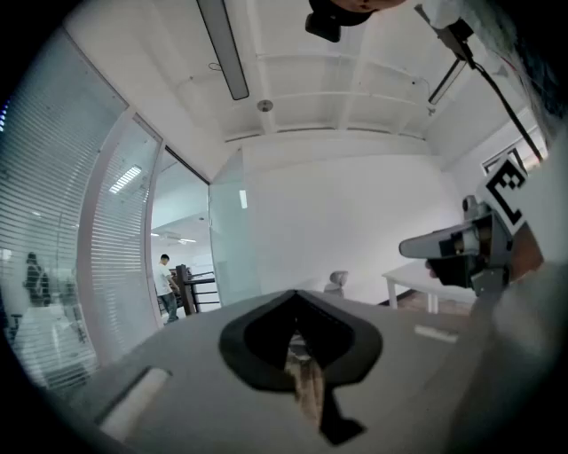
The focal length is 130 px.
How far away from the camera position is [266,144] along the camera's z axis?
2.15 metres

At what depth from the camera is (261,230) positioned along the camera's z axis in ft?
5.67

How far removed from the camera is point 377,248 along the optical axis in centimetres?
158.8

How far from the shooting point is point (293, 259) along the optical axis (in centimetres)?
163.4

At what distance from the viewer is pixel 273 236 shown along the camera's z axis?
5.588 feet

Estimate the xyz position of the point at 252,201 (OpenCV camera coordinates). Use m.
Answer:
(-0.510, -0.312, 1.816)

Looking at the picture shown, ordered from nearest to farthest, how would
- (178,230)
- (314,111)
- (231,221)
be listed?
(231,221) < (314,111) < (178,230)

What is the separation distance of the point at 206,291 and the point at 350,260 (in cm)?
229.4

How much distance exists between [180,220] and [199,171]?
1296mm

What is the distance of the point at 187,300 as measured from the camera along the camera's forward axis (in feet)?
5.55

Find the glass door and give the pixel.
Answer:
[229, 240]

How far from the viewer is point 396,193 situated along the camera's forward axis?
1.72 meters

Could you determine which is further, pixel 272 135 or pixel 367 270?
pixel 272 135

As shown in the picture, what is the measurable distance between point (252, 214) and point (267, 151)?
46.54 inches

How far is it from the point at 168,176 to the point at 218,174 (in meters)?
2.01

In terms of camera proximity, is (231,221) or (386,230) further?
(386,230)

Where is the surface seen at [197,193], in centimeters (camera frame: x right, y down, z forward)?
(-165.9, -54.8, 210.5)

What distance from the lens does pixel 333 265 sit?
1.59 metres
